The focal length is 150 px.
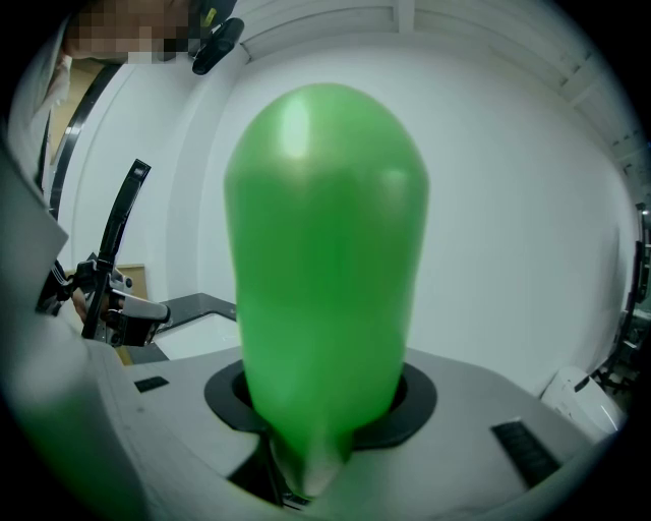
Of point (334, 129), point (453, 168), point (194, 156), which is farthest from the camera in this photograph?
point (194, 156)

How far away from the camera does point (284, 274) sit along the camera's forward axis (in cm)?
4.1

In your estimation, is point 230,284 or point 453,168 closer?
point 453,168

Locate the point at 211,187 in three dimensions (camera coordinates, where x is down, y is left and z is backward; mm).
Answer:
(-410, 643, -723)

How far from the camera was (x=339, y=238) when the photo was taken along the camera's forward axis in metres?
0.04

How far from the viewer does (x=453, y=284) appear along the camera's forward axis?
1.417ft

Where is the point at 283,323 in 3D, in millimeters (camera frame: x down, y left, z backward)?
(19, 12, -43)

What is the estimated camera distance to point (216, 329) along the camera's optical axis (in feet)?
1.62

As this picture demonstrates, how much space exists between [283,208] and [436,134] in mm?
753

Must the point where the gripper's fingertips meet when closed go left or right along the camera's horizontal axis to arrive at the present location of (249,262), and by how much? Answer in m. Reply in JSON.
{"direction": "left", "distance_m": 0.016}

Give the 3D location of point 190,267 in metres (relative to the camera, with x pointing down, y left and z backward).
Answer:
(0.049, 0.765, -0.728)

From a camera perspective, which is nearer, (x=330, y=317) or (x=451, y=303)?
(x=330, y=317)

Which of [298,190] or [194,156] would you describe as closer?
[298,190]

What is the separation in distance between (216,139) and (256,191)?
1.20 metres

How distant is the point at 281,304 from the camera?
43 mm

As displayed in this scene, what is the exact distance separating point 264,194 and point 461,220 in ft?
2.08

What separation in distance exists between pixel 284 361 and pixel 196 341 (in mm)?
596

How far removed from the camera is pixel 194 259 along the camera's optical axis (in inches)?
29.54

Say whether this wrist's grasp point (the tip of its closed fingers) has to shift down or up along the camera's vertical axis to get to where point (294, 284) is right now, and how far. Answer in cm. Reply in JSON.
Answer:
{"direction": "up", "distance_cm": 4.6}

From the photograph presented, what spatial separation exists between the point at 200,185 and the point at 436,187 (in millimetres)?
1178

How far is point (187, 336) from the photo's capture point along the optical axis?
1.322 feet

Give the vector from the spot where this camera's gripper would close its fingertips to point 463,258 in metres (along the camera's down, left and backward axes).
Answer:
(-0.052, -0.492, -0.312)

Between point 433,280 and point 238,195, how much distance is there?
1.914 feet

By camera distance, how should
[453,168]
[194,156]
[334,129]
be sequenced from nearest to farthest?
1. [334,129]
2. [453,168]
3. [194,156]

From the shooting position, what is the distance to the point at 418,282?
46.9cm

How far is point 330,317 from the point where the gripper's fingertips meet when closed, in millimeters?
75

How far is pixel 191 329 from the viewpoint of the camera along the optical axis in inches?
17.68
